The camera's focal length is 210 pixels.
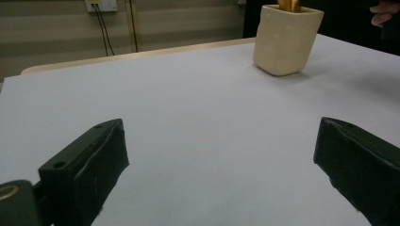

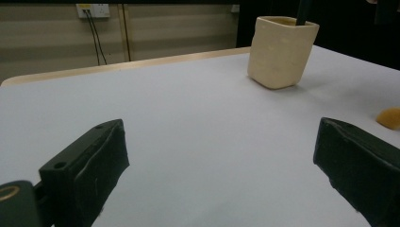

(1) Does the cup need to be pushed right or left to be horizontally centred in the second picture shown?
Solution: left
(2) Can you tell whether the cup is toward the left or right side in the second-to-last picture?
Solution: right
